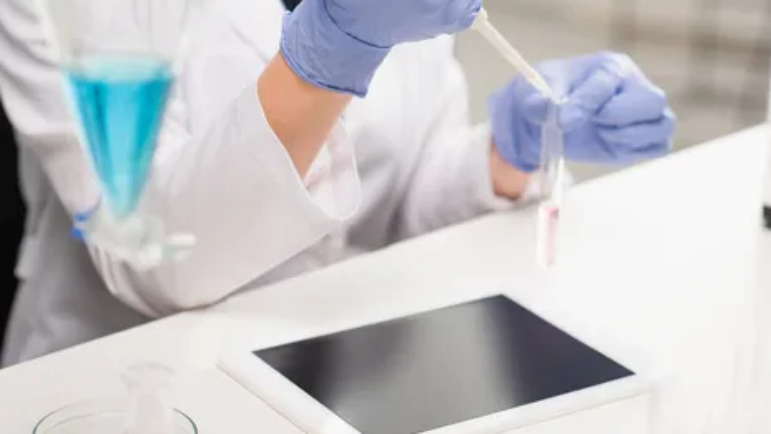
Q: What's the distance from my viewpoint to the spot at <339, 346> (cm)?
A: Roughly 137.5 centimetres
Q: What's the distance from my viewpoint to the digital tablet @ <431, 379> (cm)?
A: Roughly 133.3 centimetres
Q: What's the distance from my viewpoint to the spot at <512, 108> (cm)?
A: Roughly 164.3 centimetres
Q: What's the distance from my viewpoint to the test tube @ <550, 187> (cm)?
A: Roughly 151.5 centimetres
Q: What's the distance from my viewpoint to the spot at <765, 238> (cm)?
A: Roughly 158.6 centimetres
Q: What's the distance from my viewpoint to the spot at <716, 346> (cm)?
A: Roughly 139.6 centimetres
